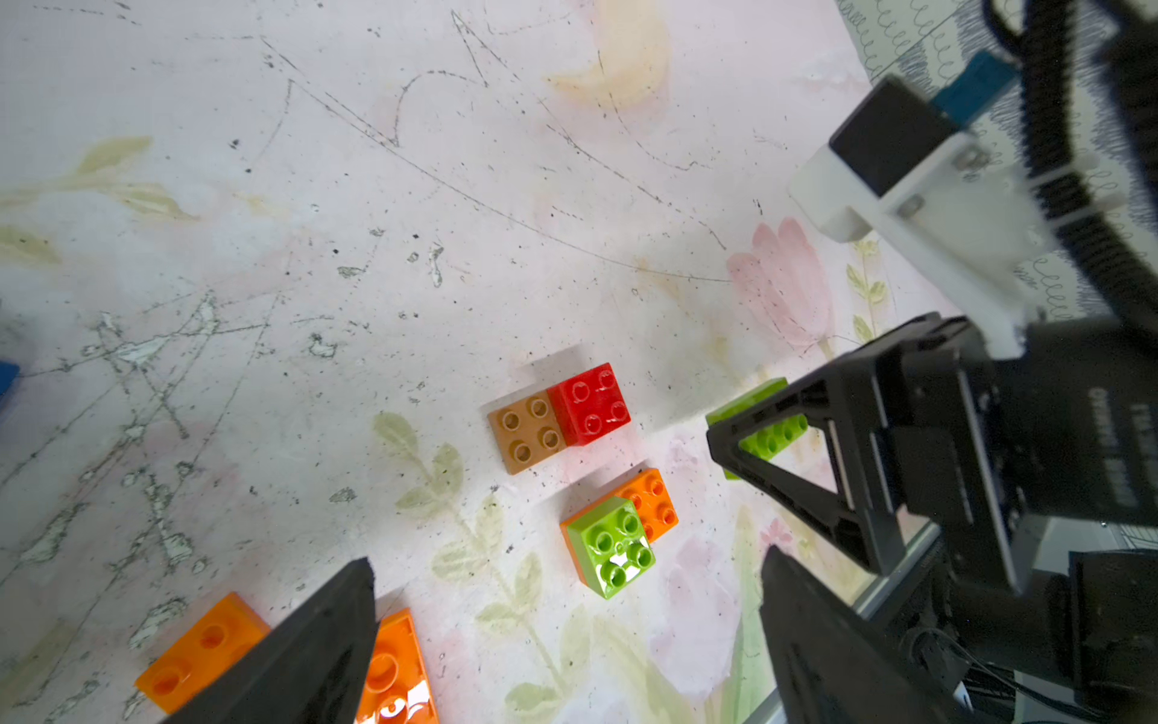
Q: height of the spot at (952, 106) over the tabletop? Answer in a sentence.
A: Its height is 16.1 cm.
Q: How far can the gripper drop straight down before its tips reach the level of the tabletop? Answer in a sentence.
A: The tips are 11.9 cm up.
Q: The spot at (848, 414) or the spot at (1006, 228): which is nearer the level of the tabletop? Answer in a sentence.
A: The spot at (848, 414) is lower.
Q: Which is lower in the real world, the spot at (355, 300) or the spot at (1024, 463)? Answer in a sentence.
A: It's the spot at (355, 300).
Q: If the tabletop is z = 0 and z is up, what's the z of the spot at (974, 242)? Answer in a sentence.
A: It's 15.4 cm up.
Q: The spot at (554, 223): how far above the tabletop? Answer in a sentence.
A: Its height is 0.0 cm.
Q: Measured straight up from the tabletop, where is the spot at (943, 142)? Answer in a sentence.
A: Its height is 15.9 cm.
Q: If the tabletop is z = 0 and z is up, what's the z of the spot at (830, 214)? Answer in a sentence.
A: It's 12.4 cm up.
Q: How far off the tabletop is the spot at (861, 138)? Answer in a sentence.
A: It's 14.1 cm up.
